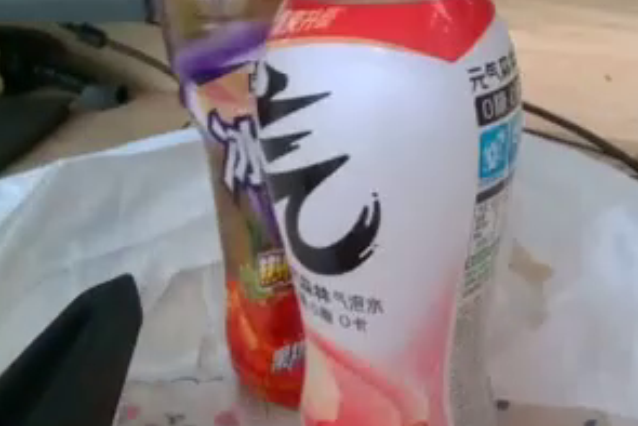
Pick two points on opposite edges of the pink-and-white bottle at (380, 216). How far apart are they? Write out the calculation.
Actual span ≈ 5.6 cm
Opposite edges: (277, 216), (507, 216)
Span in the image = 507 - 277 = 230 px
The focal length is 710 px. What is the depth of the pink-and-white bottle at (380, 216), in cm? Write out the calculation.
Depth = focal length * actual span / span in the image = 710 * 5.6 / 230 = 17.3 cm
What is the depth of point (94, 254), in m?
0.330
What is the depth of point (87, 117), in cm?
63.6
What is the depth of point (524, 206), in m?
0.249
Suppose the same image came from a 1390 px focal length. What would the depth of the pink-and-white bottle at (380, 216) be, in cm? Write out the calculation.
Depth = focal length * actual span / span in the image = 1390 * 5.6 / 230 = 33.8 cm
